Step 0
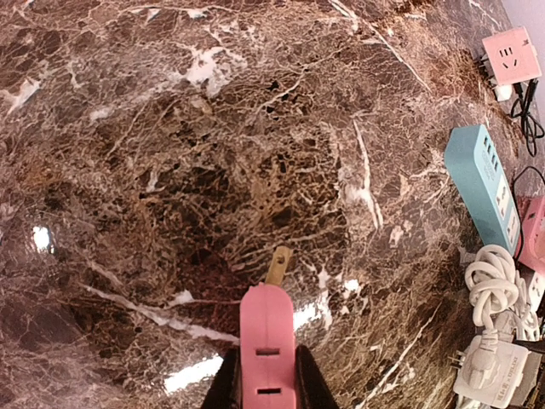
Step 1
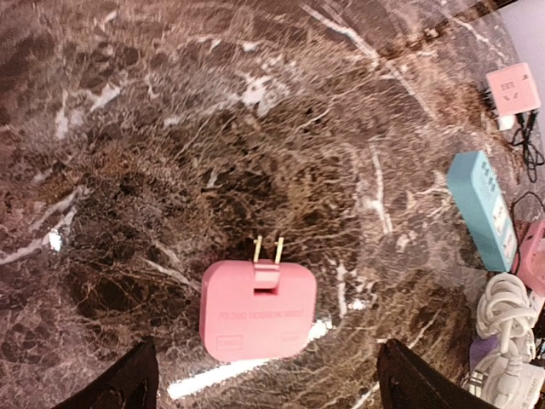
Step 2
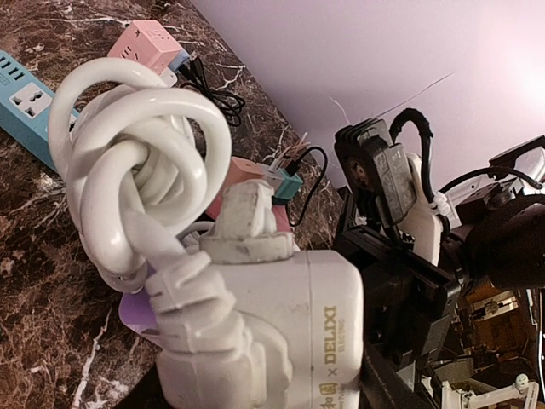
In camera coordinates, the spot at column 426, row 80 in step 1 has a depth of 24.8 cm.
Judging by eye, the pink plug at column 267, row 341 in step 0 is 8.1 cm from the camera.
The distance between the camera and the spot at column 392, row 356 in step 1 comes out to 8.3 cm.
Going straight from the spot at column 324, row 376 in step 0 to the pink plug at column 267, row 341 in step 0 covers 11.6 cm.
